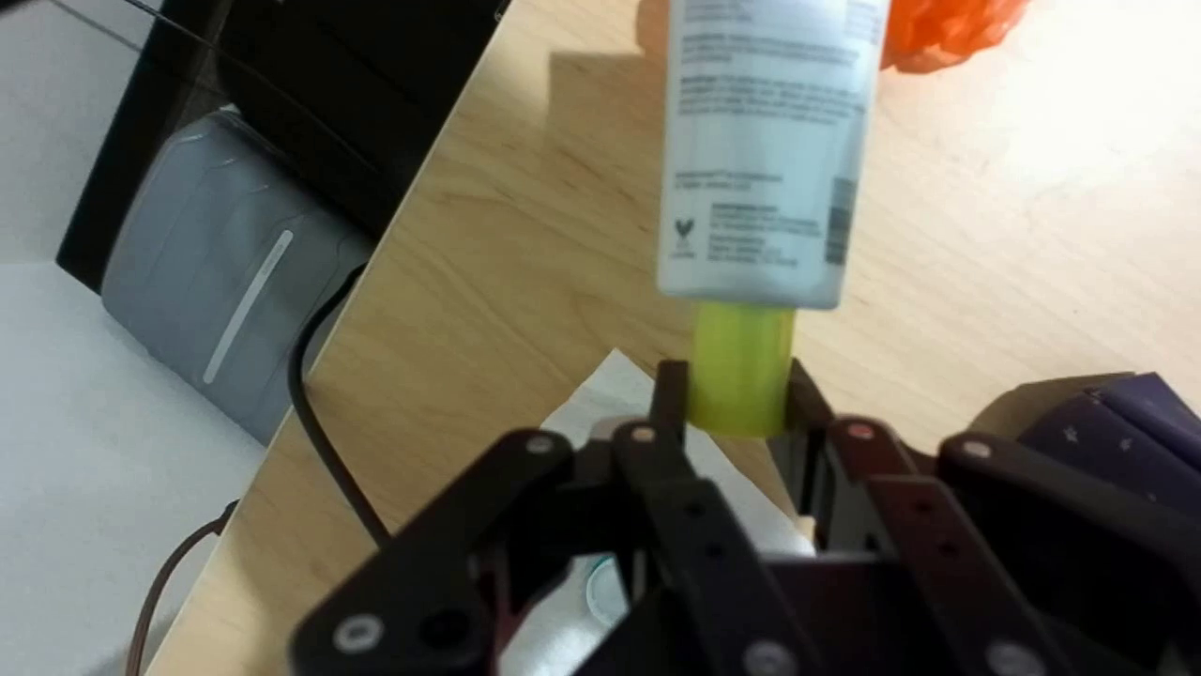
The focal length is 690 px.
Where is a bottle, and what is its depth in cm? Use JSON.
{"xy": [773, 59], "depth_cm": 13.8}
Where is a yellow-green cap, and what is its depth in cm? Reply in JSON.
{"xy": [739, 364], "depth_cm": 15.2}
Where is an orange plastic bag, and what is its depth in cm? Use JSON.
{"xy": [940, 29], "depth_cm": 22.5}
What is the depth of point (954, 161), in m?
0.244
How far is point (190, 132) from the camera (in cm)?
93.6
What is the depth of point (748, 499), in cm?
27.4
